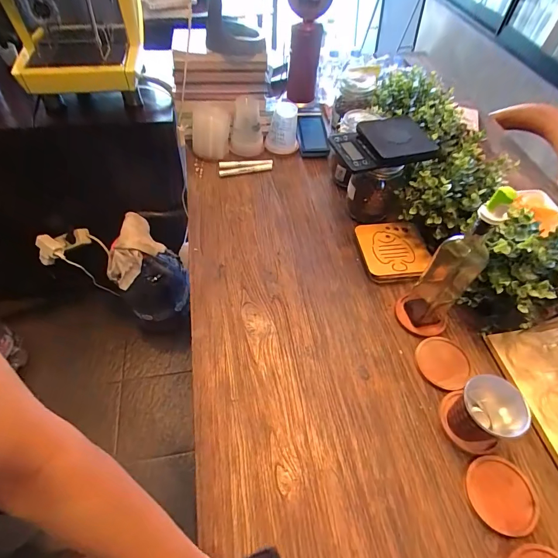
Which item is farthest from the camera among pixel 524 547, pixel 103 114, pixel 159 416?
pixel 159 416

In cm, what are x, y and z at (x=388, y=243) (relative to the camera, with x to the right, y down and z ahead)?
(24.1, -7.8, 77.2)

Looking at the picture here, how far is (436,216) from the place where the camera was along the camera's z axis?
667 mm

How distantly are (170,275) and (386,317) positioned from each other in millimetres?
920

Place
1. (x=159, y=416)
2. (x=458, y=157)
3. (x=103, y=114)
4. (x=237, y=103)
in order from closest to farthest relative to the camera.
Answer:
1. (x=458, y=157)
2. (x=237, y=103)
3. (x=103, y=114)
4. (x=159, y=416)

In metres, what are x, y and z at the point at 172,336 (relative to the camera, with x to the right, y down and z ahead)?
(-0.450, 0.242, 1.481)

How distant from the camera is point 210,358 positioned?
2.034 ft

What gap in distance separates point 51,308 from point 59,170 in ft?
1.785

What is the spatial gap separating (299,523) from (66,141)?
1.162m

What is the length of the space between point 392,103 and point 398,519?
2.933 feet

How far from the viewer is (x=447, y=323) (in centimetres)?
67.9

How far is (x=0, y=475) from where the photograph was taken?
270 millimetres

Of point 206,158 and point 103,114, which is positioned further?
point 103,114

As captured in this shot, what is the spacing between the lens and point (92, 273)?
1314 mm

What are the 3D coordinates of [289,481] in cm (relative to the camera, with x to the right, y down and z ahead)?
(1.6, 29.9, 51.5)

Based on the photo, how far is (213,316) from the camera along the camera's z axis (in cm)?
67.4

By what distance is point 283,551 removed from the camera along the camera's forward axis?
0.462 meters

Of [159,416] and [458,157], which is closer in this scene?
[458,157]

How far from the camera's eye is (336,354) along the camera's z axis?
63.4 cm

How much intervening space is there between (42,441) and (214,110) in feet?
2.578

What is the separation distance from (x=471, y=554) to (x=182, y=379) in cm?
115.5

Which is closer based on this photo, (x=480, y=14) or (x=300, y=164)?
(x=300, y=164)

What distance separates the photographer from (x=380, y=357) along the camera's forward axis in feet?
2.071
